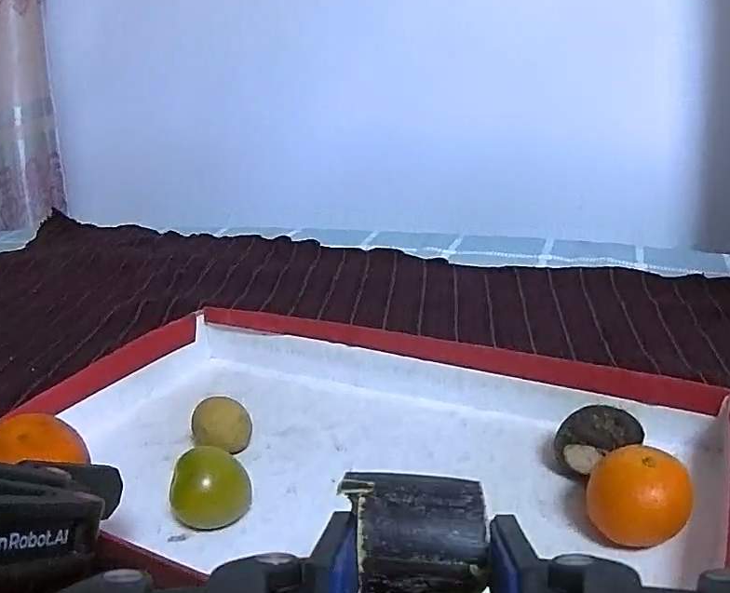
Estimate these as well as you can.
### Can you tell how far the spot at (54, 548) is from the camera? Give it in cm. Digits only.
14.8

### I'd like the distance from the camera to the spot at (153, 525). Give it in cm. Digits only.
28.1

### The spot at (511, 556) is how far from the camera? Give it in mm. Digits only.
108

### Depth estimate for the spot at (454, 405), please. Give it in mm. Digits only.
360

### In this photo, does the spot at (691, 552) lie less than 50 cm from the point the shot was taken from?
yes

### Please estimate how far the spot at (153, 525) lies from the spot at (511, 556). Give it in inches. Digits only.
8.5

